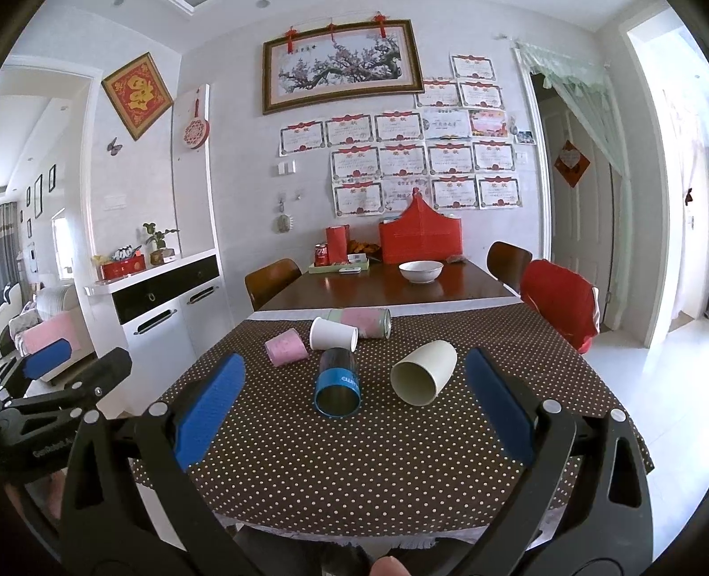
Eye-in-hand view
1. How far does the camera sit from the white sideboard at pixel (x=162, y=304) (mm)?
1177 mm.
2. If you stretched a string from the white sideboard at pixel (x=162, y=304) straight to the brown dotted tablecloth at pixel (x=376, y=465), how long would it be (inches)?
About 53.5 in.
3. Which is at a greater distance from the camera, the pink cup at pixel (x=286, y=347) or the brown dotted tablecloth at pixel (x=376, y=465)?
The pink cup is the farther one.
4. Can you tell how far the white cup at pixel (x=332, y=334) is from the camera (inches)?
22.2 in, roughly.
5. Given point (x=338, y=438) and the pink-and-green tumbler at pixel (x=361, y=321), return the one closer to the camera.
Point (x=338, y=438).
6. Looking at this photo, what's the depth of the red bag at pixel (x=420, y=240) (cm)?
Maybe 132.7 cm.
